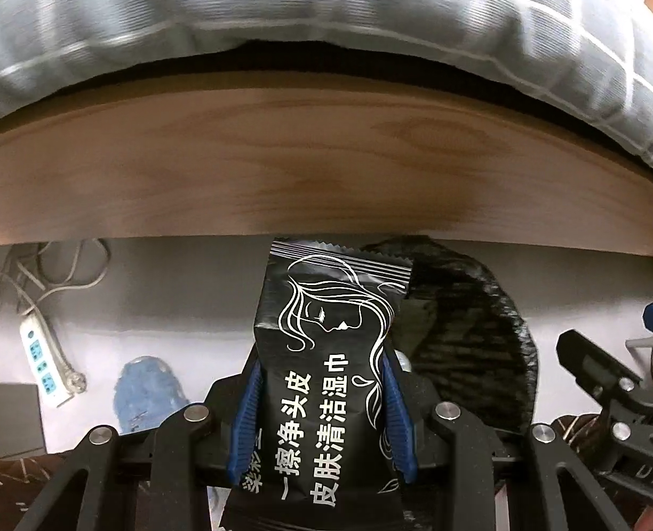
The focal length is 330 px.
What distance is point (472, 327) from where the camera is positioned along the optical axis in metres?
0.326

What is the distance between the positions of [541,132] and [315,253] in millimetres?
146

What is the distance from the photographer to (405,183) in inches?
8.22

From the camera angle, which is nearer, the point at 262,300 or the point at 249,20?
the point at 249,20

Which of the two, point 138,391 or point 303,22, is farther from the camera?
point 138,391

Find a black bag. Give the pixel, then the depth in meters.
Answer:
(478,346), 0.331 meters

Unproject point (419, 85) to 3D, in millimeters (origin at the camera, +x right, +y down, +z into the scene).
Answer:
(43, -84, 132)

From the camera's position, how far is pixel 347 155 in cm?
17.8

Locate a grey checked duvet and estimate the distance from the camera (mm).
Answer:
[270, 15], 72 mm

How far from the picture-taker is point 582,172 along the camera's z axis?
0.582 feet

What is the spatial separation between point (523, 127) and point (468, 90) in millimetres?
41

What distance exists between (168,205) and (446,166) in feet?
0.631

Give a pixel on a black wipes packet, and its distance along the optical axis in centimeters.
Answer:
(324,378), 10.0 centimeters

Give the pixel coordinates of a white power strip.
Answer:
(44,356)

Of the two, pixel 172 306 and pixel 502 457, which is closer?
pixel 502 457

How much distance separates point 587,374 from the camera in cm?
9.6

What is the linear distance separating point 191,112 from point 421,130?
0.115 m

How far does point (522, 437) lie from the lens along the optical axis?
0.211ft

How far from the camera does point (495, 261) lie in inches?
23.47

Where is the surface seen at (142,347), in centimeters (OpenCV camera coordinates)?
(-29.6, 13.0, 45.9)

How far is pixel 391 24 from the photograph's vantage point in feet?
0.256
